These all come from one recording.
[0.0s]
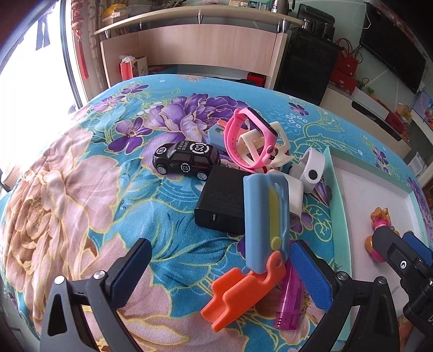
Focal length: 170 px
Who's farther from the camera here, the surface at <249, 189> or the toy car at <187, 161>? toy car at <187, 161>
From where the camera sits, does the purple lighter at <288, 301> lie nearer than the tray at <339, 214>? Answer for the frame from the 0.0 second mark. yes
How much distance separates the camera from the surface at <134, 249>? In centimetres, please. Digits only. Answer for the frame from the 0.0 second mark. 9.0
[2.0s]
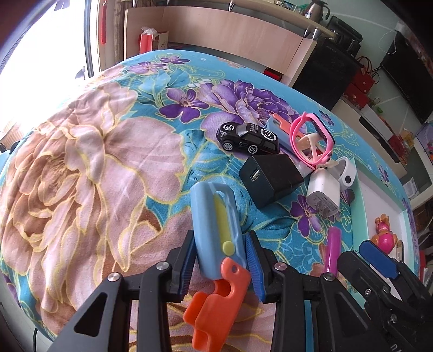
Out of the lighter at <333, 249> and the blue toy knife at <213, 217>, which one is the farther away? lighter
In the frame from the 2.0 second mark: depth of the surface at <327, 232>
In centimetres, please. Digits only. 16.0
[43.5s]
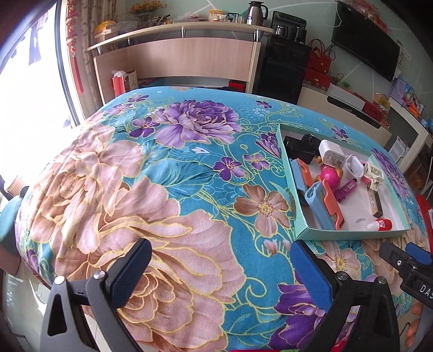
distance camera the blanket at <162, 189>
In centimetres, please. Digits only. 21.2
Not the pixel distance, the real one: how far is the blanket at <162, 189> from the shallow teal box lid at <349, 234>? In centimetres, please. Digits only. 25.9
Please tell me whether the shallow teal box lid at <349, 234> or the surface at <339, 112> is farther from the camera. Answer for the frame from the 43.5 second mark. surface at <339, 112>
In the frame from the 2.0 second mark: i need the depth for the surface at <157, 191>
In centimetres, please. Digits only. 13.2
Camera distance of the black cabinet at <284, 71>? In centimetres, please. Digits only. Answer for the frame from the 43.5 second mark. 96.8
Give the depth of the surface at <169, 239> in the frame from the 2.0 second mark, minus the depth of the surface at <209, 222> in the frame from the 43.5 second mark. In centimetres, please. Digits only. -7.2
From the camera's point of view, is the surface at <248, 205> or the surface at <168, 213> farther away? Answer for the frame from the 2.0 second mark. surface at <248, 205>
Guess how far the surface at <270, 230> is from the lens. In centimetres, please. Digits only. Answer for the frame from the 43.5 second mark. 18.8
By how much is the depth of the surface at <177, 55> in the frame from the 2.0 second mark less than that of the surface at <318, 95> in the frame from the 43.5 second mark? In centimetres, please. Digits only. 77.3
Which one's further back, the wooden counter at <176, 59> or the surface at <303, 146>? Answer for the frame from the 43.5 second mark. wooden counter at <176, 59>
